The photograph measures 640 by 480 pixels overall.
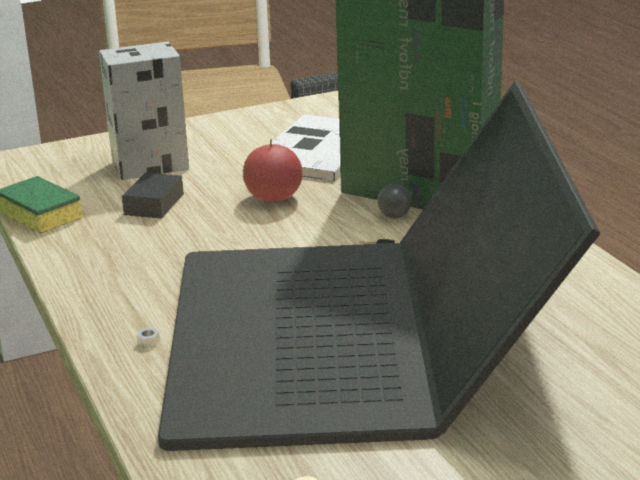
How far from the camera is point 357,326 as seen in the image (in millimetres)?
1188

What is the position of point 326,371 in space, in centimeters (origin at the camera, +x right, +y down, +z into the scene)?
(0.6, 11.9, 111.8)

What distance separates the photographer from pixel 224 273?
1.298m

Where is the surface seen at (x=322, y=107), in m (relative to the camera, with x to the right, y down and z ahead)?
(0.004, -0.190, 1.774)

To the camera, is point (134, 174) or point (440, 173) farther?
point (134, 174)

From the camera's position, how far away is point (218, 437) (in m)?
1.033

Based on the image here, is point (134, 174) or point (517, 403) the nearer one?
point (517, 403)

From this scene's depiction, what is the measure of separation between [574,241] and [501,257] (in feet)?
0.394

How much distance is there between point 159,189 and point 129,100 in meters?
0.132

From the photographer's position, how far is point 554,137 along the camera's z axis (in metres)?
3.916

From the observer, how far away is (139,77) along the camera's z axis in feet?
4.957

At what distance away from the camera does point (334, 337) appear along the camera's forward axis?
1173 mm

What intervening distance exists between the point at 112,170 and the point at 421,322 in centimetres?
57.3

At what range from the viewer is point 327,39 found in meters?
4.933

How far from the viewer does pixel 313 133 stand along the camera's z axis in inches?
64.80

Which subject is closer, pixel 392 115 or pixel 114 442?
pixel 114 442

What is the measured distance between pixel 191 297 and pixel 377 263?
201 mm
